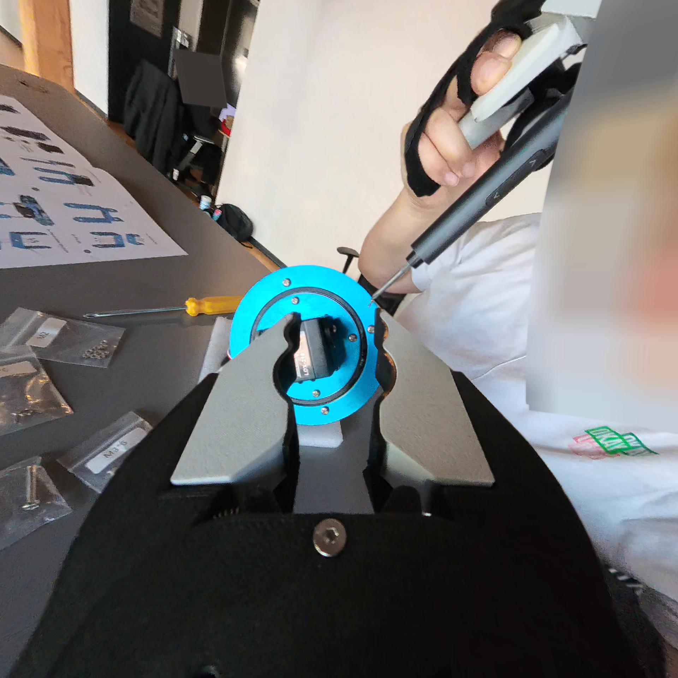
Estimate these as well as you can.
Prompt: Give the range difference of the dark grey counter located at [154, 279] relative to the white block located at [319, 434]. Use cm.
Response: 6.2

Prompt: What's the distance to the black servo located at [311, 352] from the camera position in cm?
Response: 18.6

Prompt: What's the camera's distance to the grey bench located at [147, 352] in cm?
Response: 22.6

Prompt: At what distance from the camera does the yellow-handled screwdriver located at [165, 309] appear in cm?
Response: 26.3

Prompt: Depth to point [179, 119], please. Use cm.
Response: 256.2

Prompt: how far the yellow-handled screwdriver located at [165, 309] from the grey bench located at [147, 352]
Use cm.
Response: 5.3

Prompt: Order the white printed sheet located at [73, 205] and point [256, 603] by distance to the camera: which is closest?
Response: point [256, 603]

